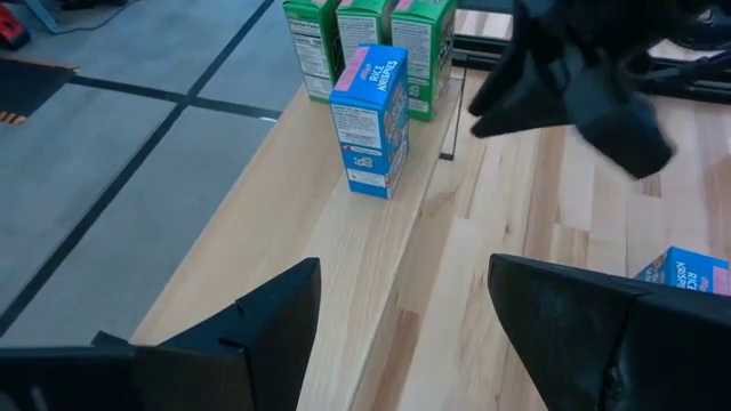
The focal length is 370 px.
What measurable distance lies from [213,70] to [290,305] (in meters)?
2.422

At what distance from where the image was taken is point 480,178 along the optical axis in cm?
55.0

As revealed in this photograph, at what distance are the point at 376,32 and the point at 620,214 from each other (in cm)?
40.5

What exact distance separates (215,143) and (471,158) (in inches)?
61.90

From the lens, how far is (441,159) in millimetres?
577

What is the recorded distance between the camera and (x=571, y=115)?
17.2 cm

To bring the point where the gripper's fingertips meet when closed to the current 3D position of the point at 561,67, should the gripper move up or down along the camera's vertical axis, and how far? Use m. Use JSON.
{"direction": "up", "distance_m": 0.097}

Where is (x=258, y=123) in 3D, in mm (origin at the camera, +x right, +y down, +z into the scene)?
(-559, -432, 1874)

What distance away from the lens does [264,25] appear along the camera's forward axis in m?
2.386

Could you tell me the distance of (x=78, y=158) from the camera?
1.864 m

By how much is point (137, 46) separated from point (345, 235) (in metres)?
2.750

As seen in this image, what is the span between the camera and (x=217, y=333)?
63 mm

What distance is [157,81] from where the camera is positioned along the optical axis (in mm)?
2152

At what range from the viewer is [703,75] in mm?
583

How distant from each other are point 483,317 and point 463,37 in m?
0.546

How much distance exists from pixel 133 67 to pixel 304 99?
2378 millimetres

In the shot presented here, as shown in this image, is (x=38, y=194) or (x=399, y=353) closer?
(x=399, y=353)

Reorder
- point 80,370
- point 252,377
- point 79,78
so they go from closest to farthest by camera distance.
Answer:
point 80,370
point 252,377
point 79,78

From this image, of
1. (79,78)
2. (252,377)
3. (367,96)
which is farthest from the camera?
(79,78)

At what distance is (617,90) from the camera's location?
6.35 inches

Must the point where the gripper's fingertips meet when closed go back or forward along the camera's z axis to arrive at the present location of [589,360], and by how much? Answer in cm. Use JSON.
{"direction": "back", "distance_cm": 4.7}

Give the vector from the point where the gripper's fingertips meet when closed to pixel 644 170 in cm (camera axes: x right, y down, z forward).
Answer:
(12.3, -3.8, 6.7)

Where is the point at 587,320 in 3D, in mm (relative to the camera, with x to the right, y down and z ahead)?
(38, 19, 64)

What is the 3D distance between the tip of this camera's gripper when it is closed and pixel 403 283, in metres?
0.371

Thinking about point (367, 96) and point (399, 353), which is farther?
point (399, 353)

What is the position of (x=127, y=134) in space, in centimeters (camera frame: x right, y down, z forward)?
(-126.9, -39.3, 192.5)

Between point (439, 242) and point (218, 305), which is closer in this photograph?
point (218, 305)
